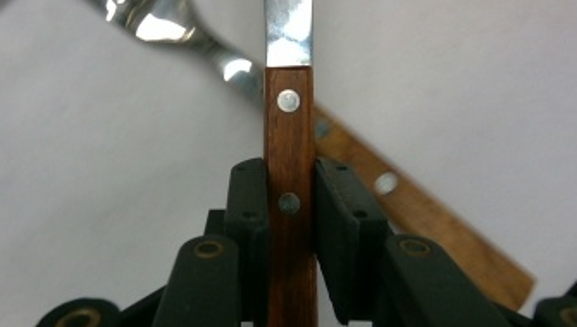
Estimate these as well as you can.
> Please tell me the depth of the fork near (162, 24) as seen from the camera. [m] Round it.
Roughly 0.12 m
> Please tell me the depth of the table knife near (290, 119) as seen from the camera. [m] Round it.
Roughly 0.09 m
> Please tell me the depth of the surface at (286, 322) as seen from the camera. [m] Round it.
Roughly 0.09 m
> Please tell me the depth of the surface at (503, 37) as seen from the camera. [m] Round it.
Roughly 0.14 m
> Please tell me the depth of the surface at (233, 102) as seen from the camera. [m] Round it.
Roughly 0.12 m
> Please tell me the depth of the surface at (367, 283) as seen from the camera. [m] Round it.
Roughly 0.07 m
